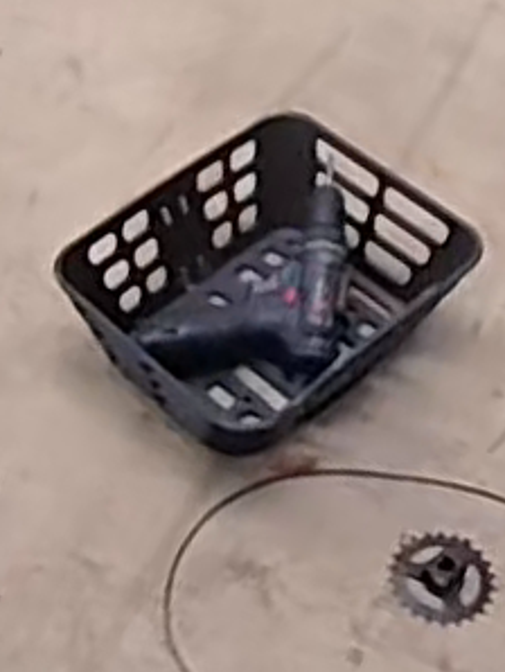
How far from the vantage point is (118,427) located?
1.17 meters

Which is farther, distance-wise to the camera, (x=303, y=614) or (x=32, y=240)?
(x=32, y=240)

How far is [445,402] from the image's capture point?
1.20m

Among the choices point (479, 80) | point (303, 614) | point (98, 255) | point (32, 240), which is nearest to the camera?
point (303, 614)

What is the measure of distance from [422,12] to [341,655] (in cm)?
84.6

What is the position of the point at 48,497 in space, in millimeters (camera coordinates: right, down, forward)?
(-182, 144, 1107)

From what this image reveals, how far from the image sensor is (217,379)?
1.21m

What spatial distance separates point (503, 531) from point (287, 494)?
191mm

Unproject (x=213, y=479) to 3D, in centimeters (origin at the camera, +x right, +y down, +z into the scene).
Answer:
(-3.5, 12.9, 112.9)

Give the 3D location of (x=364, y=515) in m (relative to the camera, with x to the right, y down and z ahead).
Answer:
(0.098, 0.158, 1.111)

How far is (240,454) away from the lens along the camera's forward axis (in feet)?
3.73

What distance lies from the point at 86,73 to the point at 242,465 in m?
0.56

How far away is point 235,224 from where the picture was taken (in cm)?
128.5

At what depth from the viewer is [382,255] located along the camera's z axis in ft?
4.19

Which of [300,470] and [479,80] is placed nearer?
[300,470]

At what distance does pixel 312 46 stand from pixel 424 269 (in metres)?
0.41

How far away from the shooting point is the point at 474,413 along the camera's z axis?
3.901ft

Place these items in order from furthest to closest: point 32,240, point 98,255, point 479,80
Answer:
point 479,80 > point 32,240 > point 98,255

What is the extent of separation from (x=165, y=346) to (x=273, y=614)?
27.1cm

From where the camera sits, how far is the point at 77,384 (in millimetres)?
1200

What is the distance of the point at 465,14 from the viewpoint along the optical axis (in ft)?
5.14

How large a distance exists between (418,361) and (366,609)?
0.902 feet
